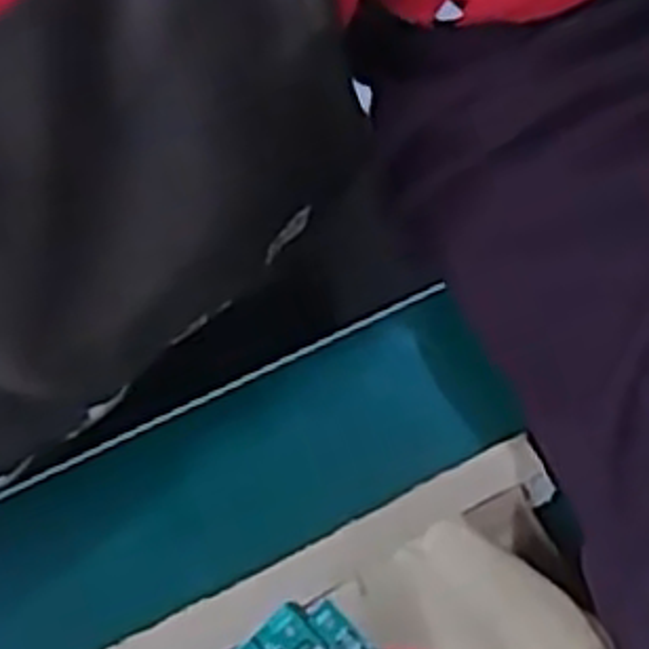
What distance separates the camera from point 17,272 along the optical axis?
9.82 inches

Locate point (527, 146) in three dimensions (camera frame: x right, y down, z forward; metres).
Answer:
(0.050, -0.044, 0.310)

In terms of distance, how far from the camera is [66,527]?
0.350 metres

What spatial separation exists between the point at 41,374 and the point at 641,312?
139 millimetres

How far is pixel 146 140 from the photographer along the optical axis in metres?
0.257

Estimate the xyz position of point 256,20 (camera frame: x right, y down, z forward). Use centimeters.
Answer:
(-1.4, -6.2, 25.4)

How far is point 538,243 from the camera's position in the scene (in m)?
0.309

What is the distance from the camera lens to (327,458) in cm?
34.8

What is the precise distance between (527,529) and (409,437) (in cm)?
4.2

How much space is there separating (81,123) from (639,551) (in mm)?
158

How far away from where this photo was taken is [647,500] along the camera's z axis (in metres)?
0.284

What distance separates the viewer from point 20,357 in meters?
0.266

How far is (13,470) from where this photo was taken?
0.324 metres

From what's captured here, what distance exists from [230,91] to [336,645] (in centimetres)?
12.2

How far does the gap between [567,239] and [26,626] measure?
0.178 metres

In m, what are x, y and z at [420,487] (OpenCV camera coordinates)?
(0.026, 0.045, 0.338)

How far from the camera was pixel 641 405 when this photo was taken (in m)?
0.287

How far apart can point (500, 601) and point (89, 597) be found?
0.376 ft

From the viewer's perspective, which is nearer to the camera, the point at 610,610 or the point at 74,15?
the point at 74,15
